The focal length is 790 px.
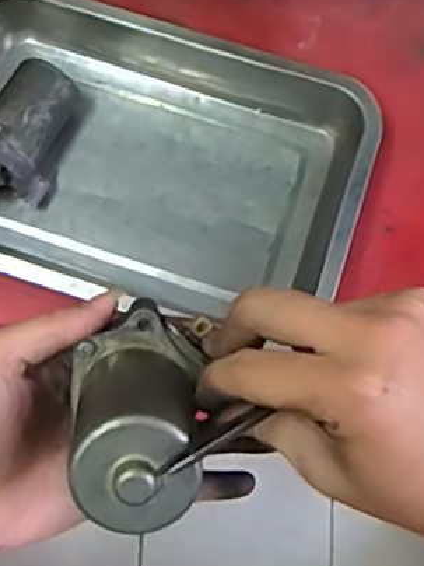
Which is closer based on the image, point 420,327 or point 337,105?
point 420,327

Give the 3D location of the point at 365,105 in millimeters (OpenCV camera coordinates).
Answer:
(107, -124, 550)

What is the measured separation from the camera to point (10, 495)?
0.34 metres

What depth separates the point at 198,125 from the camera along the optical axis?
598 mm

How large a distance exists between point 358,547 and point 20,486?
579 mm

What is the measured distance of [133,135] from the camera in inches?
23.22

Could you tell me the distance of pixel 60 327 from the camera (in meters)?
0.34

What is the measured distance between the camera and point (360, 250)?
1.904 ft

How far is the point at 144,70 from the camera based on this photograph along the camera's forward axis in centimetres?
59.7

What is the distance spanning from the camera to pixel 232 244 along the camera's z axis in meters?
0.57

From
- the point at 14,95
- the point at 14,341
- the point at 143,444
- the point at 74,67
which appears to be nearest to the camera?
the point at 143,444

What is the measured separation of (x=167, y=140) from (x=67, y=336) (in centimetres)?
28.4

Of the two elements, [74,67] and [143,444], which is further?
[74,67]

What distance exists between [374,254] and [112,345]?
289 millimetres

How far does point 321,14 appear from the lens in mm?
626

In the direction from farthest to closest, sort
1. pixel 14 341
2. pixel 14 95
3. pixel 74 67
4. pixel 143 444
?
pixel 74 67 → pixel 14 95 → pixel 14 341 → pixel 143 444

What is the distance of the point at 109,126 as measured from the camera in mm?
591

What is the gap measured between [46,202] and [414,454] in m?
0.37

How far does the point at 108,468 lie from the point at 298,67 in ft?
1.22

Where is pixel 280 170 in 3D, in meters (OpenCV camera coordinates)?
(0.051, -0.084, 0.585)

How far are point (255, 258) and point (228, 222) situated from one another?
0.03 metres

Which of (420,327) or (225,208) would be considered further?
(225,208)

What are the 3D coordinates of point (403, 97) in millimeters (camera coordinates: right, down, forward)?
(149, -144, 613)
